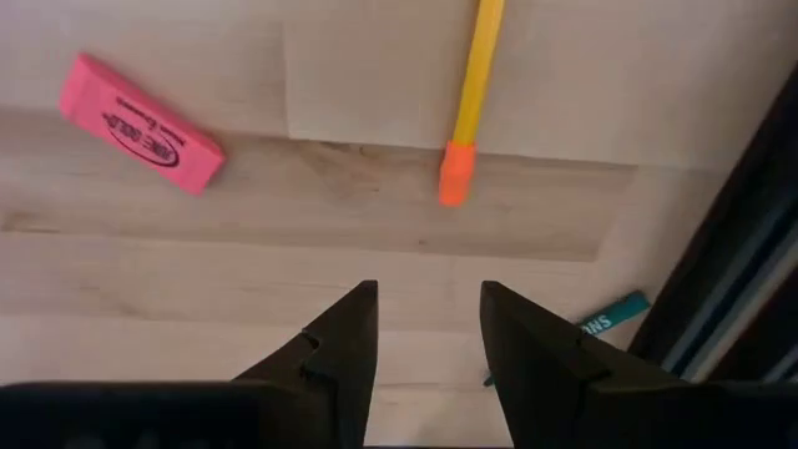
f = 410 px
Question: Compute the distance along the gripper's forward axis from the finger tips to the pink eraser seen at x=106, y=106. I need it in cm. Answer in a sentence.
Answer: For the fingertips to be even with the pink eraser, the arm must advance 3 centimetres.

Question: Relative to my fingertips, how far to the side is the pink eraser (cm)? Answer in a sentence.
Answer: Lining my fingers up with the pink eraser takes a sideways move of 10 centimetres left.

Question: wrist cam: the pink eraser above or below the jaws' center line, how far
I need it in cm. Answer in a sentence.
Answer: In tool coordinates, the vertical delta from the gripper's pointing axis to the pink eraser is 5 centimetres up.

